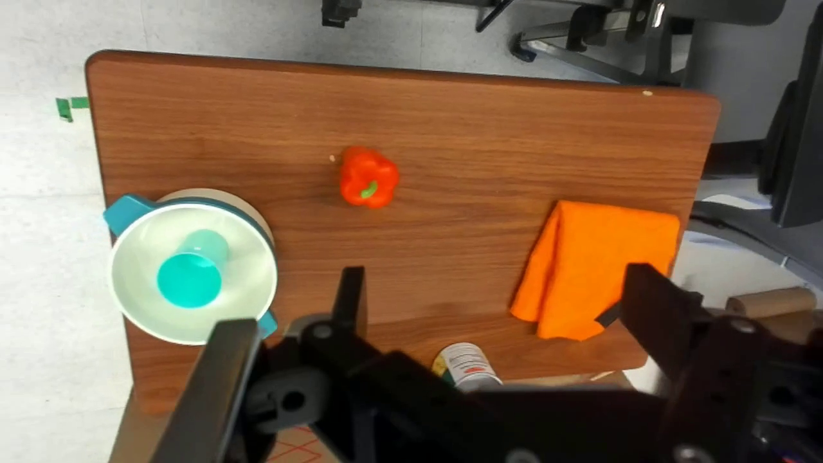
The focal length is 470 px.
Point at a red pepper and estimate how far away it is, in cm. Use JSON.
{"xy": [370, 175], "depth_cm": 37.6}
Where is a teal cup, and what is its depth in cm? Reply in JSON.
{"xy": [189, 274], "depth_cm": 36.2}
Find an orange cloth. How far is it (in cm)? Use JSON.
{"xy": [598, 236], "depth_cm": 48.3}
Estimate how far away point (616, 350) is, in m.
0.569
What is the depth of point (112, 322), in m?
1.162
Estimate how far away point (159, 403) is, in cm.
47.2
